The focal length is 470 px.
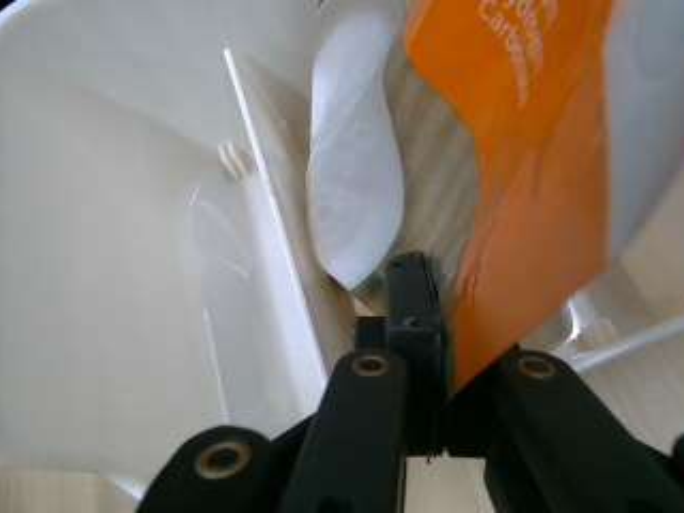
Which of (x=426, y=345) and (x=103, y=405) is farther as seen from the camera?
(x=103, y=405)

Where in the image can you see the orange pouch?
[535, 161]

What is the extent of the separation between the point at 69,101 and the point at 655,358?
0.688ft

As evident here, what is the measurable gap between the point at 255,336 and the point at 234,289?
22mm

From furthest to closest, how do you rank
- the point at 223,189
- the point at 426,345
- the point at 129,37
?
the point at 223,189 > the point at 129,37 > the point at 426,345

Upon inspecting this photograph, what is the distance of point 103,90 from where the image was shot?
0.163 meters

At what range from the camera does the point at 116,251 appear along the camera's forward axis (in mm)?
156

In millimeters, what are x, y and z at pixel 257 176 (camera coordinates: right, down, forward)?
(-37, -35, 209)

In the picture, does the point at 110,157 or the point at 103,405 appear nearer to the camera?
the point at 103,405

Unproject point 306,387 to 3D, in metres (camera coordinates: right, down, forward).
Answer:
(-0.012, 0.048, 0.170)

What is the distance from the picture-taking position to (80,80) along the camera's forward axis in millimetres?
156

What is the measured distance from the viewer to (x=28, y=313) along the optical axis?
0.367ft

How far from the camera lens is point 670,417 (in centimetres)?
14.1

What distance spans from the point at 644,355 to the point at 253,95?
0.160 m

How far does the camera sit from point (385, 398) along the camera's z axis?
65 mm

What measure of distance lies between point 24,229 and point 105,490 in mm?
104

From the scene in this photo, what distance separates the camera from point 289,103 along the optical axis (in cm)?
18.3

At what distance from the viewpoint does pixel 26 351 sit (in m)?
0.107
